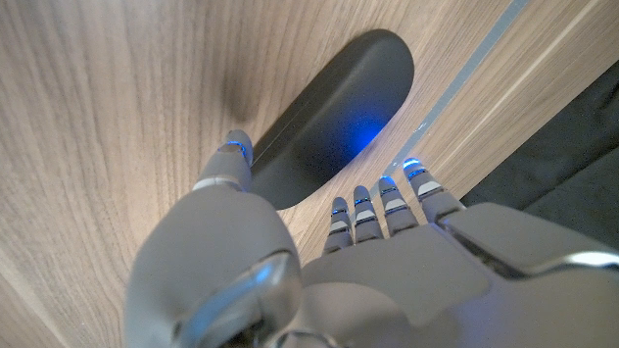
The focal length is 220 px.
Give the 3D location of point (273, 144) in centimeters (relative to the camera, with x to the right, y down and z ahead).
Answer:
(-2.8, -2.1, 17.0)

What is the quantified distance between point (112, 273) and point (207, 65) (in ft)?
0.771

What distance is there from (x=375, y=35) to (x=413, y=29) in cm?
4.4

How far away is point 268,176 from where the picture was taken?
179 mm

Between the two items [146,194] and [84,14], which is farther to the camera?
[146,194]

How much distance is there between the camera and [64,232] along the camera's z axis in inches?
6.80

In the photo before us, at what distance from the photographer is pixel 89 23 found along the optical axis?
0.104 meters

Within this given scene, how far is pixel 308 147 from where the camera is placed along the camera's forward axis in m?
0.171

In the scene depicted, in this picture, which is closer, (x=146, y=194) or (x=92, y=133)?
(x=92, y=133)

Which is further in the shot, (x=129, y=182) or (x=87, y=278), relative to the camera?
(x=87, y=278)

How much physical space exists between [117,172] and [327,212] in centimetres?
22.1

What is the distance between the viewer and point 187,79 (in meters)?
0.133

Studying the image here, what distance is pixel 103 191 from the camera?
16.1 cm

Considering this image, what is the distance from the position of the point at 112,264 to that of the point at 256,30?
0.811ft

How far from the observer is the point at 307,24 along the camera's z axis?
0.446 ft

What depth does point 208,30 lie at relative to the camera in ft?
0.399

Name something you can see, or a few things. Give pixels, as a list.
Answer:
- glasses case (328, 122)

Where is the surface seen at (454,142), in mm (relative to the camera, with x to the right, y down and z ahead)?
(194, -38, 292)
